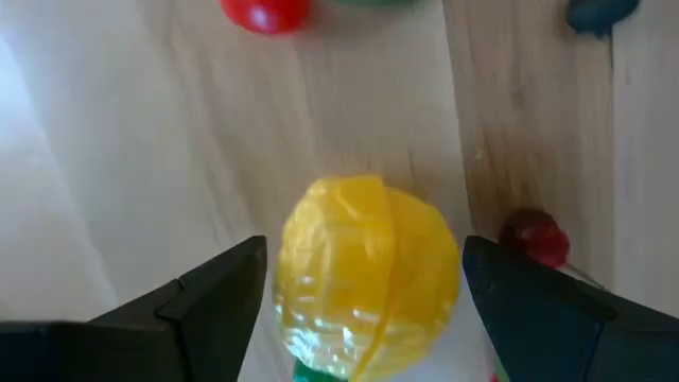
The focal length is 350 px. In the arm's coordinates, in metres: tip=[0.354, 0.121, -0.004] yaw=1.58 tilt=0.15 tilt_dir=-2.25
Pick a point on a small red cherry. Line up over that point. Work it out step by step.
Small red cherry: pixel (533, 236)
Going straight down, the gripper lands at: (373, 254)
Offset right in the picture ≈ 0.045 m
Offset up in the picture ≈ 0.010 m
Picture right, in the arm's axes = (cos(yaw), sin(yaw)) = (cos(1.58), sin(1.58)) = (-0.009, 1.000)
Picture up, in the arm's axes = (-sin(yaw), cos(yaw)) = (-1.000, -0.009)
Move = offset right × picture right + offset up × picture up = 0.045 × (-0.009, 1.000) + 0.010 × (-1.000, -0.009) = (-0.010, 0.045) m
Target = tip + move = (0.354, 0.121) + (-0.010, 0.045) = (0.344, 0.166) m
Distance to move = √((-0.010)² + 0.045²) = 0.046 m
Already lined up (within 0.02 m)? 0.046 ≥ 0.02, so no
